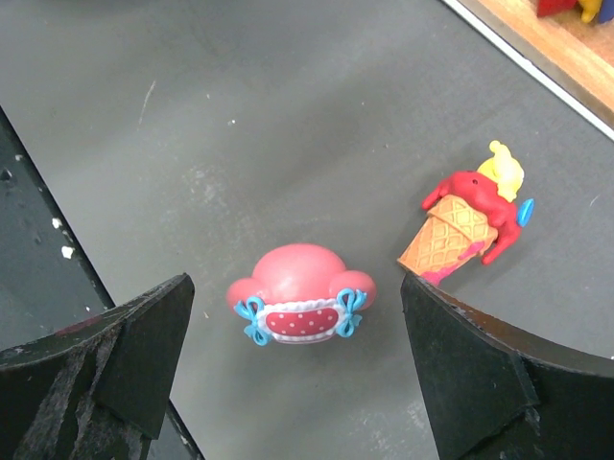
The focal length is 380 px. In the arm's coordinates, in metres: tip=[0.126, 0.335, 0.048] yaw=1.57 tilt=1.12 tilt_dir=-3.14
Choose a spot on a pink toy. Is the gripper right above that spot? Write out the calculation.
Pink toy: at (299, 299)
Going straight down, the gripper lands at: (297, 284)
Offset right in the picture ~ 0.001 m
Offset up in the picture ~ -0.007 m
Picture right, in the arm's axes = (cos(yaw), sin(yaw)) = (cos(1.57), sin(1.57)) = (0.001, 1.000)
Picture up, in the arm's axes = (-sin(yaw), cos(yaw)) = (-1.000, 0.001)
Move = offset right * picture right + offset up * picture up = 0.001 * (0.001, 1.000) + (-0.007) * (-1.000, 0.001) = (0.007, 0.001) m
New position = tip + move = (0.126, 0.335) + (0.007, 0.001) = (0.133, 0.336) m
Length of the move = sqrt(0.007**2 + 0.001**2) = 0.007 m
Lined up (within 0.02 m)? 0.007 < 0.02, so yes
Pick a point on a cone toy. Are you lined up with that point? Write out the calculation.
Cone toy: at (465, 230)
Going straight down, the gripper lands at: (297, 284)
Offset right in the picture ~ 0.073 m
Offset up in the picture ~ 0.024 m
Picture right, in the arm's axes = (cos(yaw), sin(yaw)) = (cos(1.57), sin(1.57)) = (0.001, 1.000)
Picture up, in the arm's axes = (-sin(yaw), cos(yaw)) = (-1.000, 0.001)
Move = offset right * picture right + offset up * picture up = 0.073 * (0.001, 1.000) + 0.024 * (-1.000, 0.001) = (-0.024, 0.073) m
New position = tip + move = (0.126, 0.335) + (-0.024, 0.073) = (0.102, 0.408) m
Length of the move = sqrt((-0.024)**2 + 0.073**2) = 0.077 m
Lined up (within 0.02 m)? 0.077 >= 0.02, so no
